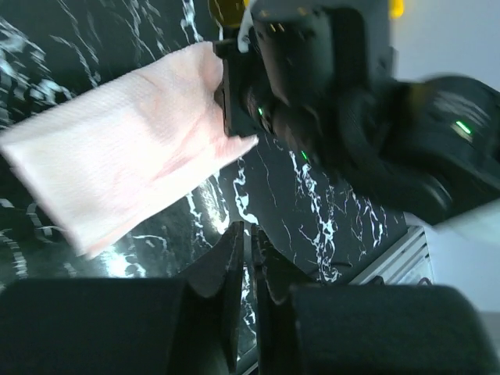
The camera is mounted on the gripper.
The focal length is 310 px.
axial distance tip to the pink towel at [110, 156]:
14.0 cm
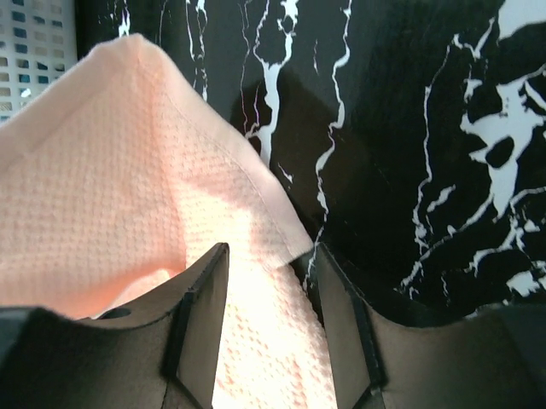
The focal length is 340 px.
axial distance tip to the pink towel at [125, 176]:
2.4 cm
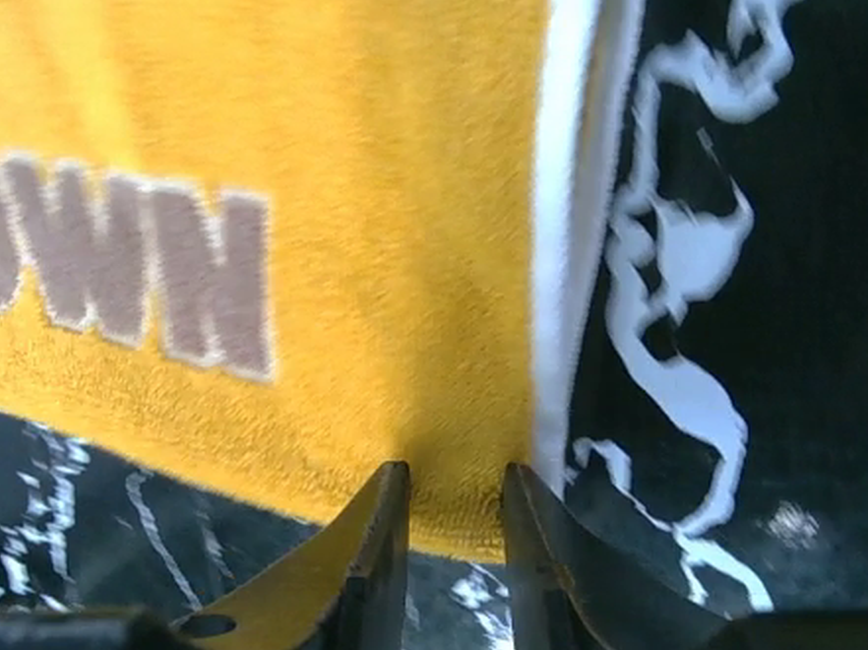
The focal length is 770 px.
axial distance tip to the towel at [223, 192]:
4.1 cm
